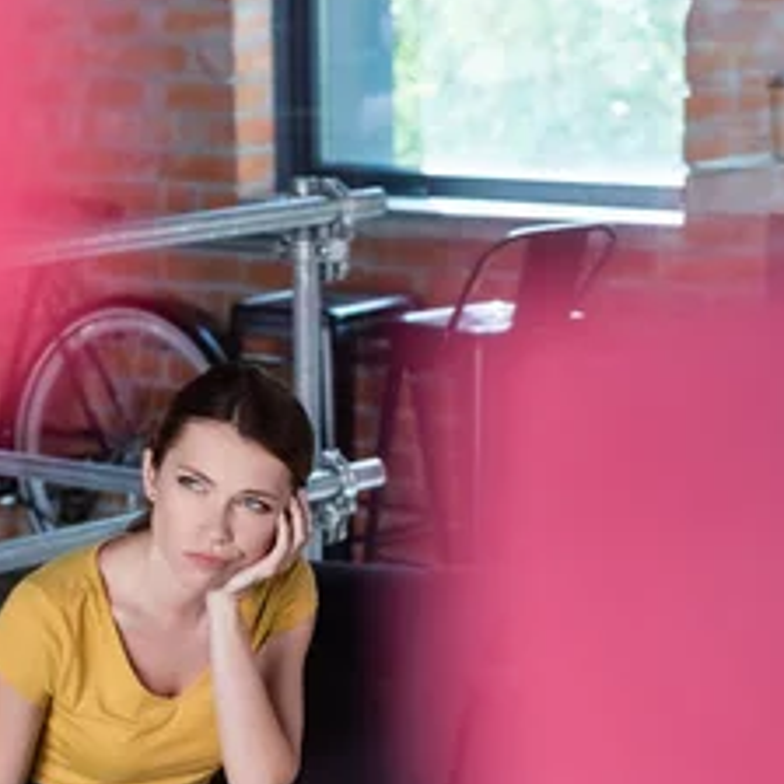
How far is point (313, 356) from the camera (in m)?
3.730
